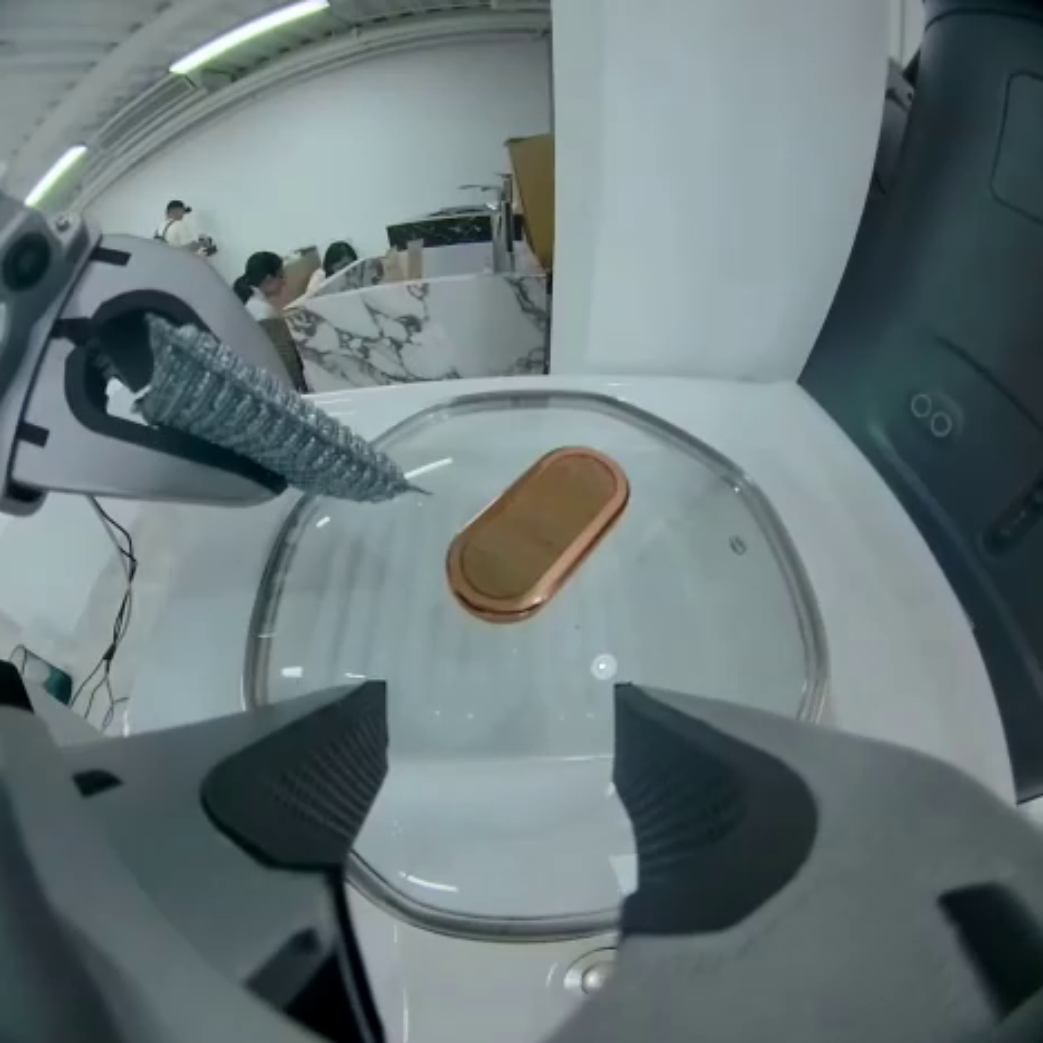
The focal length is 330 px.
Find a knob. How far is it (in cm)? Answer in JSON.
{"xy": [542, 531], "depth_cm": 10.6}
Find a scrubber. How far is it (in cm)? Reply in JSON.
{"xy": [273, 431], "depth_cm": 7.7}
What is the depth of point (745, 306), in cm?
22.1
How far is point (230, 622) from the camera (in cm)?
15.9
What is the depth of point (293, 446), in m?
0.083
